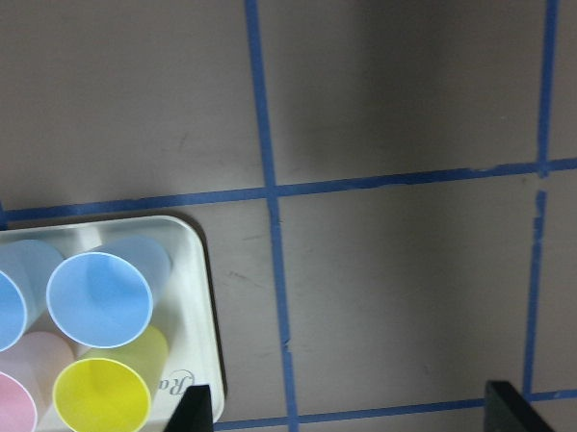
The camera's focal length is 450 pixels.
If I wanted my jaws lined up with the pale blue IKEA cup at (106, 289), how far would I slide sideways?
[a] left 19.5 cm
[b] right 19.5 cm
a

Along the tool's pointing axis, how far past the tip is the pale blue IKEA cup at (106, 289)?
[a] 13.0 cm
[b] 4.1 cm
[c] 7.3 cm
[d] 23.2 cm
d

